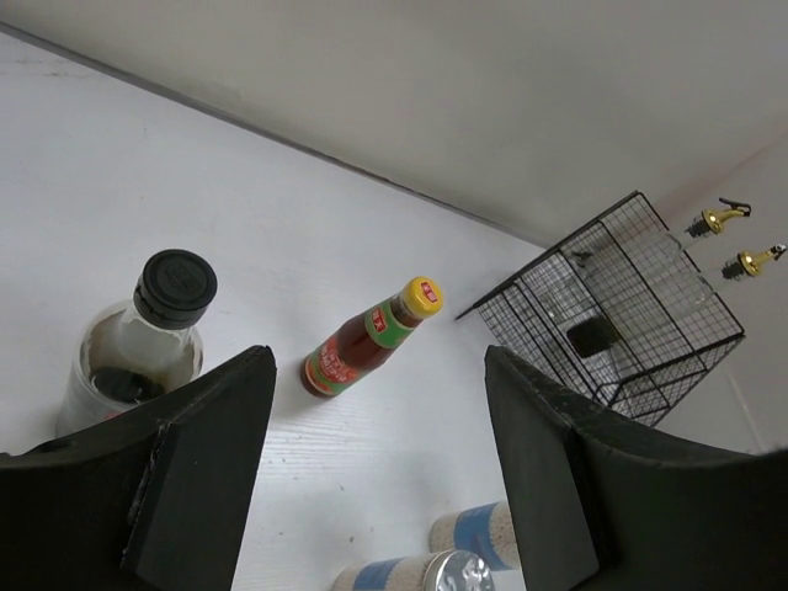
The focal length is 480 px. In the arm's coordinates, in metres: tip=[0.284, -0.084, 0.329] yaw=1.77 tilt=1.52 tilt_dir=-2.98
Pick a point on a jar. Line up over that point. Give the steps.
Jar: at (137, 347)
Spot straight below the gripper: (155, 526)
Error right in the image ≈ -0.061 m
Error up in the image ≈ 0.044 m
Image right, in the arm's axes = (cos(yaw), sin(yaw)) = (cos(1.77), sin(1.77)) = (-0.198, 0.980)
Image up, in the arm's axes = (-sin(yaw), cos(yaw)) = (-0.980, -0.198)
Move = error right × image right + error up × image up = -0.061 × (-0.198, 0.980) + 0.044 × (-0.980, -0.198) = (-0.031, -0.068) m
Target = tip + move = (0.284, -0.084) + (-0.031, -0.068) = (0.253, -0.152) m
Distance to move = √((-0.031)² + (-0.068)²) = 0.075 m
Lined up already (within 0.02 m)? 0.075 ≥ 0.02, so no
